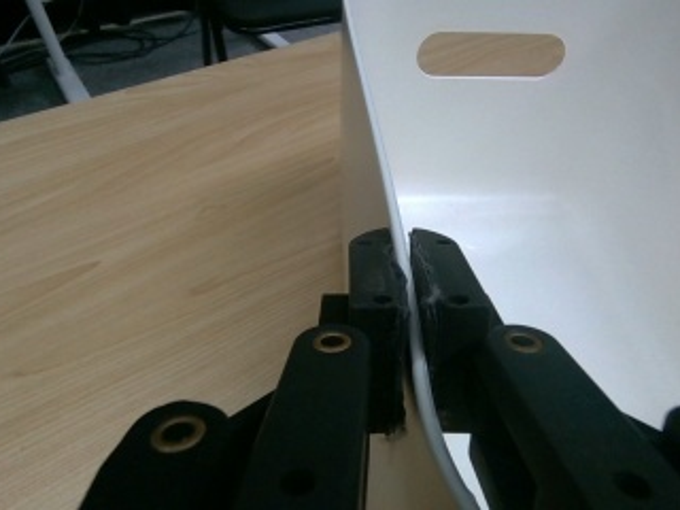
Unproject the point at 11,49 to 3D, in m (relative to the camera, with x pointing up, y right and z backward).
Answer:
(0.716, -1.144, -1.643)

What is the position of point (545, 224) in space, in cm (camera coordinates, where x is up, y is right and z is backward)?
(2.0, 13.2, -29.1)

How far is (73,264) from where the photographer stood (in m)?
0.28

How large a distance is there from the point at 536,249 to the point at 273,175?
0.19 meters

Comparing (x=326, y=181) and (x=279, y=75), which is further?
(x=279, y=75)

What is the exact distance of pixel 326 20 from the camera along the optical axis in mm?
1055

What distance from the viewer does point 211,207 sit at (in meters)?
0.31

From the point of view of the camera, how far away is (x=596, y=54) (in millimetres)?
255

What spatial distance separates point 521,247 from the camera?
27.9 centimetres

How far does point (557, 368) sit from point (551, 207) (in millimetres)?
262

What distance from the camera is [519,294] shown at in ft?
0.84

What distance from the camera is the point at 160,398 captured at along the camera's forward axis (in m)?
0.22

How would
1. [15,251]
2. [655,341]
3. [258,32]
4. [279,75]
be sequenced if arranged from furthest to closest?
[258,32]
[279,75]
[15,251]
[655,341]

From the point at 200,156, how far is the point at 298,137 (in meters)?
0.08

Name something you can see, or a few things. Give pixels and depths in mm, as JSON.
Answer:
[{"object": "thin white wall", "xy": [375, 137], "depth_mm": 136}]

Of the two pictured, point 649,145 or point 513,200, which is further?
point 513,200

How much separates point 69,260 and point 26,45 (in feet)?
5.99

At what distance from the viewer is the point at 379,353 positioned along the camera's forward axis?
79mm
